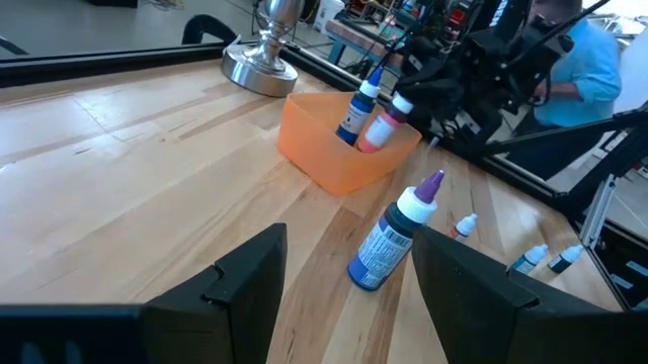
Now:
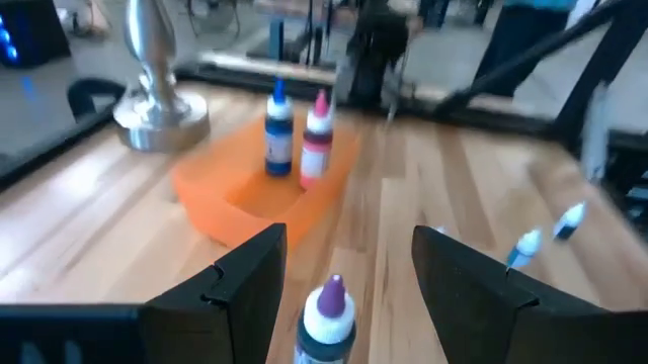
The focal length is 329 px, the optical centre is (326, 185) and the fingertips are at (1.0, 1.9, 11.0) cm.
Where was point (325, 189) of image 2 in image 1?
[383, 161]
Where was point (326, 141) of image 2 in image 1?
[401, 123]
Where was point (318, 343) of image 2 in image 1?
[407, 218]
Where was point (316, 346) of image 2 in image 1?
[404, 220]
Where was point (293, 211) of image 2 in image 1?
[365, 160]
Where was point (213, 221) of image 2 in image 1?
[299, 148]
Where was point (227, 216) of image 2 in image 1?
[319, 143]
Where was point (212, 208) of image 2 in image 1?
[307, 133]
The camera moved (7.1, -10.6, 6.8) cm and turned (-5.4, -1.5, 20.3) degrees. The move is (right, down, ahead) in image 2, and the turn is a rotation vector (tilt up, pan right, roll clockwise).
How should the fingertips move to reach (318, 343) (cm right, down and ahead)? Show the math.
Match in image 1: (407, 218)
Lens distortion: small
With the camera's turn undone = (407, 218) rotated by (5.4, 1.5, -20.3) degrees = (417, 156)
Parallax in y = 156 − 343 = -187 px
Pixels from centre = 156 − 185 = -29 px
Depth = (focal length × move down − pixels from centre × move ahead) / parallax = (329 × (-10.6) − (-29) × 6.8) / (-187) = (-3487.4 − (-197.2)) / (-187) = -3290.2 / (-187) = 17.6 cm
Right of the camera = (x − centre x) × depth / focal length = (318 − 326) × 17.6 / 329 = -0.4 cm
Down from the camera = (y − centre y) × depth / focal length = (343 − 185) × 17.6 / 329 = 8.5 cm
Offset = (right, down, depth) − fingertips = (-0.4, 8.5, 17.6) − (1.0, 1.9, 11.0) = (-1.4, 6.6, 6.6) cm
Would closing now pinch that exact spot? no
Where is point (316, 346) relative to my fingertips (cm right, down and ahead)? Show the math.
Match in image 1: (404, 220)
Lens distortion: small
With the camera's turn undone = (404, 220) rotated by (5.4, 1.5, -20.3) degrees = (415, 159)
Parallax in y = 159 − 346 = -187 px
Pixels from centre = 159 − 185 = -26 px
Depth = (focal length × move down − pixels from centre × move ahead) / parallax = (329 × (-10.6) − (-26) × 6.8) / (-187) = (-3487.4 − (-176.8)) / (-187) = -3310.6 / (-187) = 17.7 cm
Right of the camera = (x − centre x) × depth / focal length = (316 − 326) × 17.7 / 329 = -0.5 cm
Down from the camera = (y − centre y) × depth / focal length = (346 − 185) × 17.7 / 329 = 8.7 cm
Offset = (right, down, depth) − fingertips = (-0.5, 8.7, 17.7) − (1.0, 1.9, 11.0) = (-1.5, 6.8, 6.7) cm
Would closing now pinch that exact spot? no
